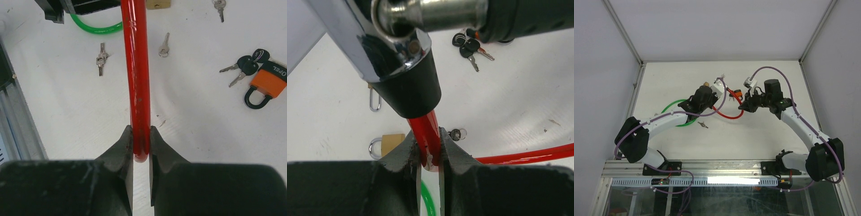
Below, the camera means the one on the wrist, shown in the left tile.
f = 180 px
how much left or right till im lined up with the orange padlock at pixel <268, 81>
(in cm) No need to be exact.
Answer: 19 centimeters right.
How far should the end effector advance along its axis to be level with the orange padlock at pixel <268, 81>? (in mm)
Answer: Around 115 millimeters.
